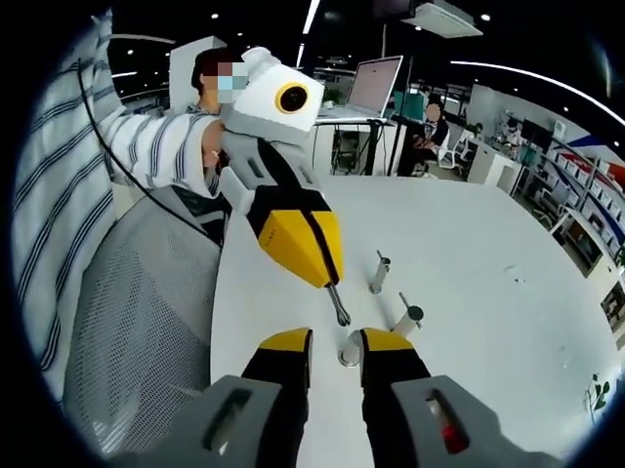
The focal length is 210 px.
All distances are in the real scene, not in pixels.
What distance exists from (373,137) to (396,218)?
0.550 meters

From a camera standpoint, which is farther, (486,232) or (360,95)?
(360,95)

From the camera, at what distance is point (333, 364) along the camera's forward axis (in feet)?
0.692

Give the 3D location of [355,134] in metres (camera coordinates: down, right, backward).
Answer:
(-1.356, 0.392, -2.418)

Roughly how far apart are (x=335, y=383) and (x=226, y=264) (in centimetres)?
25.0

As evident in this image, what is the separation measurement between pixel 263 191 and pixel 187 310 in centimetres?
24.6

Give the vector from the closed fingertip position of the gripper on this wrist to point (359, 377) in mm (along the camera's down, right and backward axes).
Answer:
(99, 35, -72)

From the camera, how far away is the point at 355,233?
15.74 inches

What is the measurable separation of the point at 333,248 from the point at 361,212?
0.350 metres

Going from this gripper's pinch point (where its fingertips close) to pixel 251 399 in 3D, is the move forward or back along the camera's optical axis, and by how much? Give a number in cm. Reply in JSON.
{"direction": "back", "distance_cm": 7.8}

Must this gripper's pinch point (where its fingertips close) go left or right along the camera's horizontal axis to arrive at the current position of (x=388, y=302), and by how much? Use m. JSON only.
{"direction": "right", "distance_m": 0.087}

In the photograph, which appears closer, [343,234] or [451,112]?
[343,234]

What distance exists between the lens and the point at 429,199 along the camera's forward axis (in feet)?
1.791

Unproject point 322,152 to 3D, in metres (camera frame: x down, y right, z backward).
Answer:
(-0.754, -0.025, -1.703)

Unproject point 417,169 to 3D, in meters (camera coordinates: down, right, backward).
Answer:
(-0.875, 1.153, -2.319)

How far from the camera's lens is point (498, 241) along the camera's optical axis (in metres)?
0.419

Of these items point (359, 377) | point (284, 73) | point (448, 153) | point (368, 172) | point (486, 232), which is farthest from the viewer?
point (448, 153)

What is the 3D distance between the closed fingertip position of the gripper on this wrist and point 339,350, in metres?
0.125

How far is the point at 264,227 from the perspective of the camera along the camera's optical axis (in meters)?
0.113

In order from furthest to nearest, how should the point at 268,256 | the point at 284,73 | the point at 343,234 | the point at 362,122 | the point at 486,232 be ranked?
the point at 362,122, the point at 486,232, the point at 343,234, the point at 268,256, the point at 284,73

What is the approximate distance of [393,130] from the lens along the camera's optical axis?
1.750 meters

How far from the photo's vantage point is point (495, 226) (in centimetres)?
47.5

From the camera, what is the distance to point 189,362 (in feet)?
0.635

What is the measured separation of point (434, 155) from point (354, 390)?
8.264 feet

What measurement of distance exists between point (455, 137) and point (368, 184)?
238.1cm

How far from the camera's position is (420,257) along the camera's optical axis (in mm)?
358

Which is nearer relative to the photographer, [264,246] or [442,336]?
[264,246]
